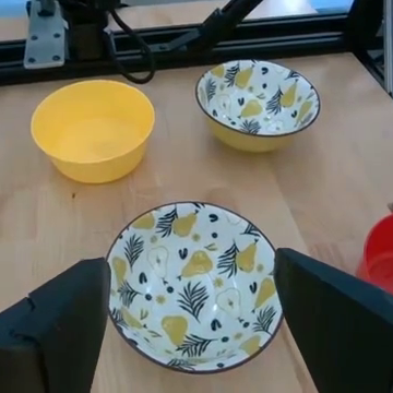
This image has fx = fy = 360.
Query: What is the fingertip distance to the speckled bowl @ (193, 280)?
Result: 17.7 centimetres
